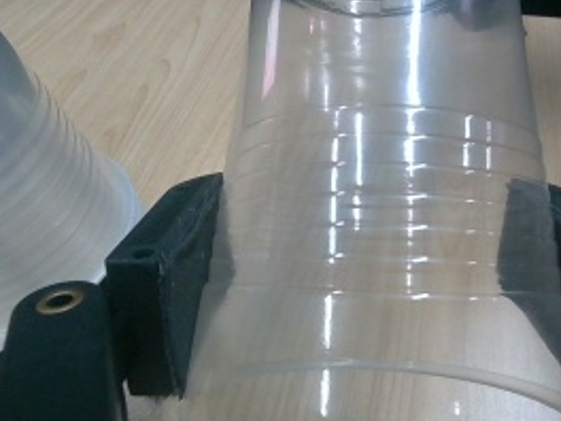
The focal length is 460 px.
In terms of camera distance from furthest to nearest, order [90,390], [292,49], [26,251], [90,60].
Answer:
[90,60] > [26,251] > [292,49] > [90,390]

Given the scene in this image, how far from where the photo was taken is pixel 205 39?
1.232ft

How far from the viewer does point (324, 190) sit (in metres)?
0.07

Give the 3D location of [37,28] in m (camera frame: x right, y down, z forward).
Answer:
(-0.212, -0.160, 0.418)

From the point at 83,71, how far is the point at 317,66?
338 millimetres

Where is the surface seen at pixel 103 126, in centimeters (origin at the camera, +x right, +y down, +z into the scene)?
(-11.9, -5.7, 32.1)

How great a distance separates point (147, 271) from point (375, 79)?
4.7 cm

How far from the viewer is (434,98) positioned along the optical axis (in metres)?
0.07

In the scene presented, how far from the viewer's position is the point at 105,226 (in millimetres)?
138

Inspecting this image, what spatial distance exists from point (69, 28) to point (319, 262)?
42.5 centimetres

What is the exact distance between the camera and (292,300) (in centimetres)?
7.0

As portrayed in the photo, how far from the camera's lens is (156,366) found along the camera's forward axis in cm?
7.5

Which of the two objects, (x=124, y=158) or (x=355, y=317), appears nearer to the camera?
(x=355, y=317)

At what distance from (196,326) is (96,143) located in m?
0.26

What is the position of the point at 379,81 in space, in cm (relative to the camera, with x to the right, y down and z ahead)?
(1.7, -2.2, 7.6)

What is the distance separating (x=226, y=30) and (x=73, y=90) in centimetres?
12.7

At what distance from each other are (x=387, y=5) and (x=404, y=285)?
0.05 metres

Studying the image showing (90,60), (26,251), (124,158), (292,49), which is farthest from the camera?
(90,60)

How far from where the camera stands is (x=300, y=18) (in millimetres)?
83

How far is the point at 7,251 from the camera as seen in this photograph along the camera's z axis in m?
0.12

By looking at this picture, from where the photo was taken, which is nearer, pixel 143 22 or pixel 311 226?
pixel 311 226

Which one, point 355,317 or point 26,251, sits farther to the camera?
point 26,251

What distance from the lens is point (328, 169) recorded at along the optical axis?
0.239 feet
